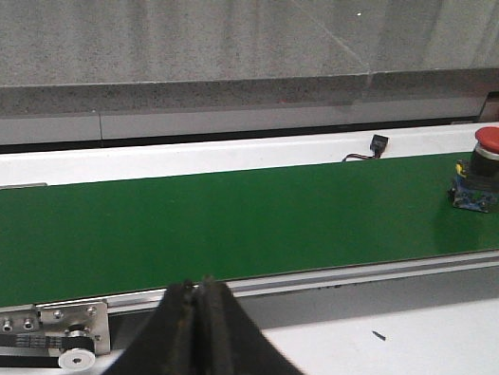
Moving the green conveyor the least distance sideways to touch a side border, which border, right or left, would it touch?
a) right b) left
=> b
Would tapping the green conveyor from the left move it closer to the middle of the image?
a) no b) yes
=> b
